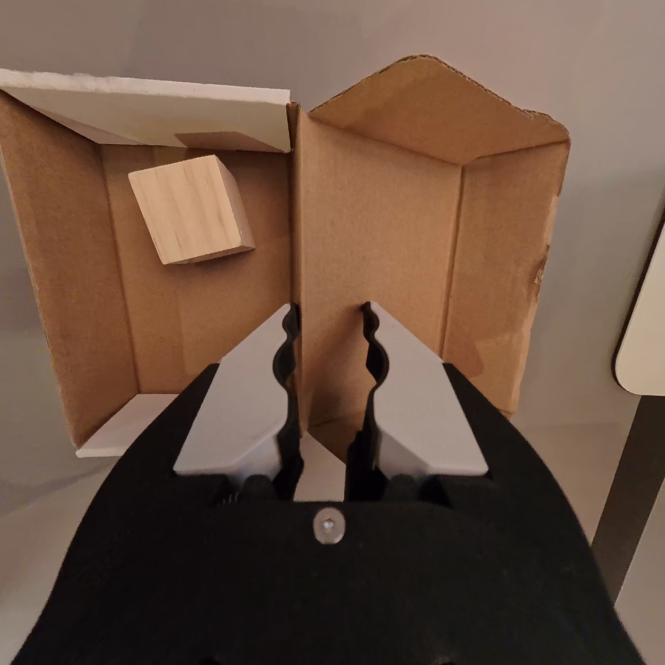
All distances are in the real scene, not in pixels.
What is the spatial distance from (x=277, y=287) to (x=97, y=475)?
18.7 centimetres

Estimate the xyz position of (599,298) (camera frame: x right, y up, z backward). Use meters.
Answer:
(0.186, 0.024, -0.194)

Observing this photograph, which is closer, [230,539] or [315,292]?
[230,539]

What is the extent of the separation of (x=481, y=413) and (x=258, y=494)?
2.36 inches

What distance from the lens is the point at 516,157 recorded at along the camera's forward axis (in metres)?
0.15

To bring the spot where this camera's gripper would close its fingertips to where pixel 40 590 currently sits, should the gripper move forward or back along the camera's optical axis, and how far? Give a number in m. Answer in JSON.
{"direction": "forward", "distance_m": 0.067}

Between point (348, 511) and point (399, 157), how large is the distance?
0.15m

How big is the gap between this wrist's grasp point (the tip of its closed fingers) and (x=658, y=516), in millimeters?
357

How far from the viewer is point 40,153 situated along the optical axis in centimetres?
11.4

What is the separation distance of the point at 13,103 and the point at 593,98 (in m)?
0.28

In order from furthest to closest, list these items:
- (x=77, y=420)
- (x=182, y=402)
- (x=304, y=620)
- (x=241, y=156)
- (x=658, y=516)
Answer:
1. (x=658, y=516)
2. (x=241, y=156)
3. (x=77, y=420)
4. (x=182, y=402)
5. (x=304, y=620)

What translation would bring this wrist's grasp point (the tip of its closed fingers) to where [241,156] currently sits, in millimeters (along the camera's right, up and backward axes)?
(-51, 82, -1)

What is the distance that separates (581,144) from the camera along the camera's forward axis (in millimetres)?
168

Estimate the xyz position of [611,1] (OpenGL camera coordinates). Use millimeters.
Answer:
(151, 180, -151)

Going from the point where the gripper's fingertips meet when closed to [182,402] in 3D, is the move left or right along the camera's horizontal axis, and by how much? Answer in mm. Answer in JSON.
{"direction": "left", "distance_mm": 43}

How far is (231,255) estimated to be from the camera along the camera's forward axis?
0.547ft

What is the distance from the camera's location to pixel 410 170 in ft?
0.48

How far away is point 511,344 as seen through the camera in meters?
0.17

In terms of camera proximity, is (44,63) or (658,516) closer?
(44,63)

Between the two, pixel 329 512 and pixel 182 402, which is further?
pixel 182 402

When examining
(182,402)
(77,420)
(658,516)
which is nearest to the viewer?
(182,402)

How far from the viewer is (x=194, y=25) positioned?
0.461ft

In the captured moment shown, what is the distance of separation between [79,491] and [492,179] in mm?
341

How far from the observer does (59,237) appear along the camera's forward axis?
0.12 m

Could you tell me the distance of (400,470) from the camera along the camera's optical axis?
2.70 inches

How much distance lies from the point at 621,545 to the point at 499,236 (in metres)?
0.32

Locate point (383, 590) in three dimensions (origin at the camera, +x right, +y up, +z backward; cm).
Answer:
(0.8, -3.9, -4.2)
